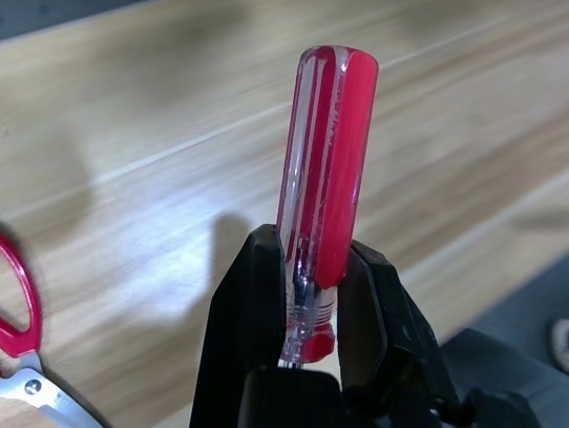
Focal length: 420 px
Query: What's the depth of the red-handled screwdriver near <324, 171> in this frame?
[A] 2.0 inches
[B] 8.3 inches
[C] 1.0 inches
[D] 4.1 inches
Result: [D]
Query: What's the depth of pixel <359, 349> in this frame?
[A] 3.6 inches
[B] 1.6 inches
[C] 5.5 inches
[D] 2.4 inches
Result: [A]
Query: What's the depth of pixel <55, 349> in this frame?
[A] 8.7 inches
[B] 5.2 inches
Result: [A]
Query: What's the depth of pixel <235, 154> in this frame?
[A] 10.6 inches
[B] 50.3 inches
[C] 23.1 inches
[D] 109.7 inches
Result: [A]
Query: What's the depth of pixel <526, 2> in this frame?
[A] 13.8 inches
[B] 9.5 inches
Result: [A]
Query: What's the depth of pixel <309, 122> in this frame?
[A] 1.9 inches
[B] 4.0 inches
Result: [B]
